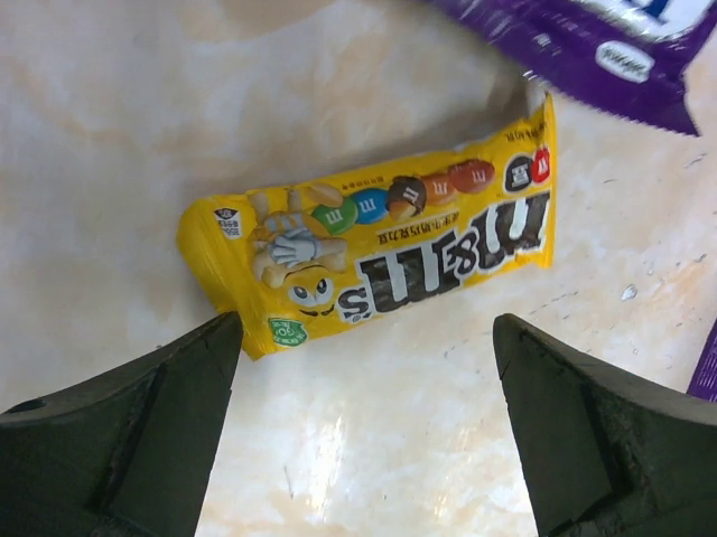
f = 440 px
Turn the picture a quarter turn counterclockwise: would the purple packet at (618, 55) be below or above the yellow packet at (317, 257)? above
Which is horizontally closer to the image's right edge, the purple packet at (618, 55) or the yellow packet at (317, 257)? the purple packet
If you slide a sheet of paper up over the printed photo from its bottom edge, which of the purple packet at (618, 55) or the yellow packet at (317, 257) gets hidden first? the yellow packet
